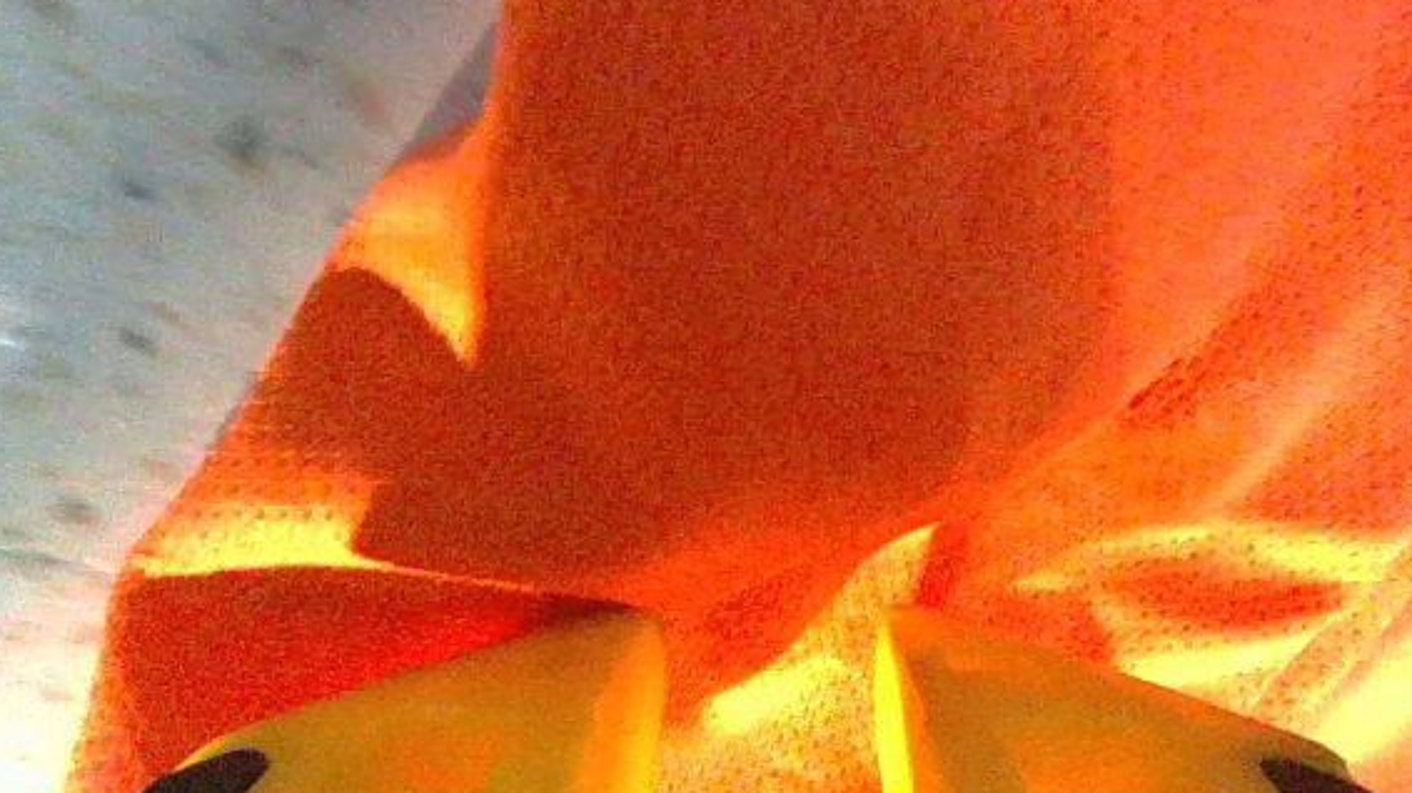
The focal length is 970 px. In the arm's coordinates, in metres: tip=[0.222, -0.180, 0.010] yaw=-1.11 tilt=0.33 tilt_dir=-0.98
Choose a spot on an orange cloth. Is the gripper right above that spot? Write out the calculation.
Orange cloth: pixel (1001, 153)
Going straight down, the gripper lands at: (751, 645)
Error right in the picture ≈ 0.019 m
Error up in the picture ≈ 0.049 m
Picture right, in the arm's axes = (cos(yaw), sin(yaw)) = (cos(-1.11), sin(-1.11)) = (0.445, -0.896)
Picture up, in the arm's axes = (-sin(yaw), cos(yaw)) = (0.896, 0.445)
Move = error right × picture right + error up × picture up = 0.019 × (0.445, -0.896) + 0.049 × (0.896, 0.445) = (0.052, 0.005) m
Goal = tip + move = (0.222, -0.180) + (0.052, 0.005) = (0.274, -0.175) m
Length of the move = √(0.052² + 0.005²) = 0.052 m
Lined up (within 0.02 m)? 0.052 ≥ 0.02, so no
